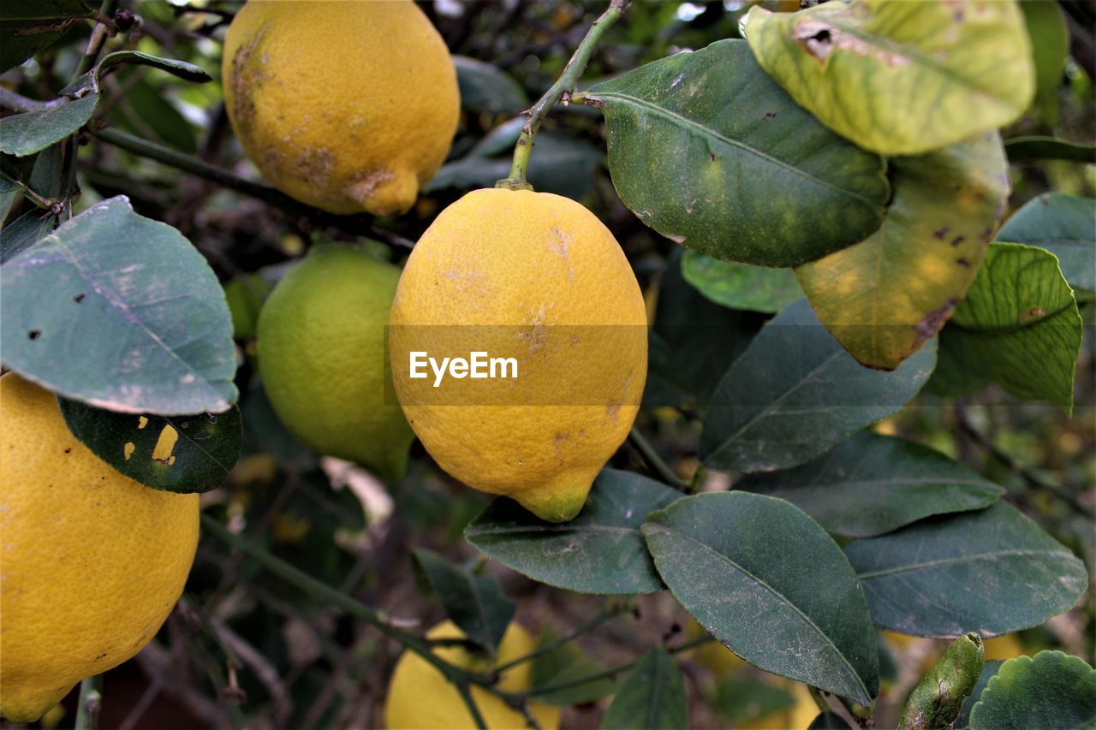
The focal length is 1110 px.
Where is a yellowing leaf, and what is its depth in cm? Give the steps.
Location: (912, 253)
Endpoints: (842, 346), (1000, 139)
Size in pixels = sqrt((1000 - 842)^2 + (346 - 139)^2) = 260 px
True size: about 6.2 cm
Depth = focal length * true size / size in pixels = 1110 * 6.2 / 260 = 26.5 cm
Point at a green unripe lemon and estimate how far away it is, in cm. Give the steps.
Location: (335, 358)
Endpoints: (315, 248), (354, 460)
Size in pixels = sqrt((354 - 315)^2 + (460 - 248)^2) = 216 px
True size: about 7.1 cm
Depth = focal length * true size / size in pixels = 1110 * 7.1 / 216 = 36.5 cm
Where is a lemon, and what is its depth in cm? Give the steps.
Location: (531, 323)
Endpoints: (501, 188), (544, 518)
Size in pixels = sqrt((544 - 501)^2 + (518 - 188)^2) = 333 px
True size: about 8.5 cm
Depth = focal length * true size / size in pixels = 1110 * 8.5 / 333 = 28.3 cm
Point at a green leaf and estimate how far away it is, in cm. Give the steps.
Location: (735, 160)
Endpoints: (591, 90), (873, 230)
Size in pixels = sqrt((873 - 591)^2 + (230 - 90)^2) = 315 px
True size: about 7.9 cm
Depth = focal length * true size / size in pixels = 1110 * 7.9 / 315 = 27.8 cm
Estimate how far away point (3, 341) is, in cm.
23.9
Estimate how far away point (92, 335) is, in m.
0.247
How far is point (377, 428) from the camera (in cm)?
36.5
